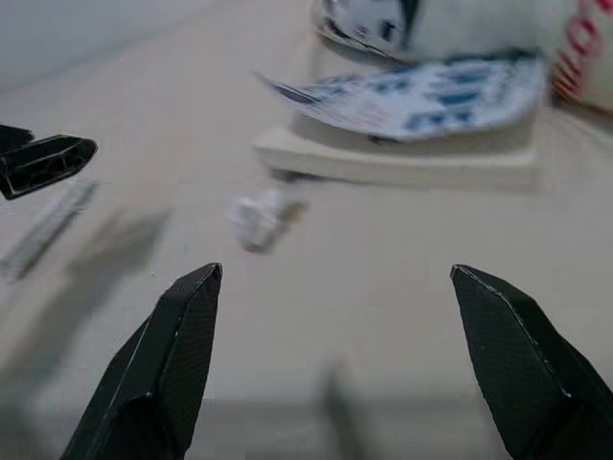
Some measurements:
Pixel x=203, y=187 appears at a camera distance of 14.9 inches.
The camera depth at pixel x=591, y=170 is 8.4 inches.
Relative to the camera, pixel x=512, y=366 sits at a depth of 3.1 inches.
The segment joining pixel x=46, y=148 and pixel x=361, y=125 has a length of 8.5 inches.
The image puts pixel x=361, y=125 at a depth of 11.0 inches.
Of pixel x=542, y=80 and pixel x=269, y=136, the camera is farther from pixel x=269, y=136.
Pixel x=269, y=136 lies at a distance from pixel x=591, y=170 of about 9.1 inches.
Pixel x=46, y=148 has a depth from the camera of 10.3 inches.
